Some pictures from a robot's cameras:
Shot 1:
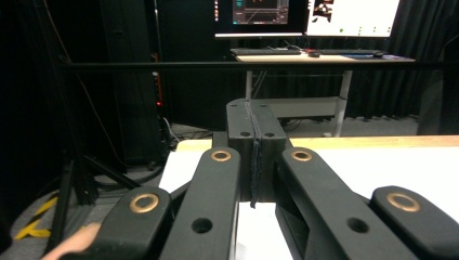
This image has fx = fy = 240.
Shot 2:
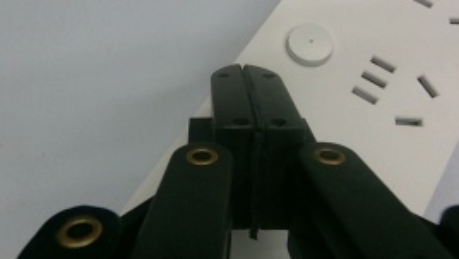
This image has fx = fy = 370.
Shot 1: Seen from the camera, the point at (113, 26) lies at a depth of 1.272 metres.
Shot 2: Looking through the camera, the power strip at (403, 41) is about 0.124 metres away.
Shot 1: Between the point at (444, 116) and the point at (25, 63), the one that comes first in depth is the point at (25, 63).
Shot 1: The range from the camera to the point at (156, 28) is 1.904 metres.
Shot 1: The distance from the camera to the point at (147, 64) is 1.064 metres.
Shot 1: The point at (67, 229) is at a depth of 1.102 metres.
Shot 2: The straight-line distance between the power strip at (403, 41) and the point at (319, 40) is 0.028 metres.
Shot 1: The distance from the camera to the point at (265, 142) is 0.085 metres.
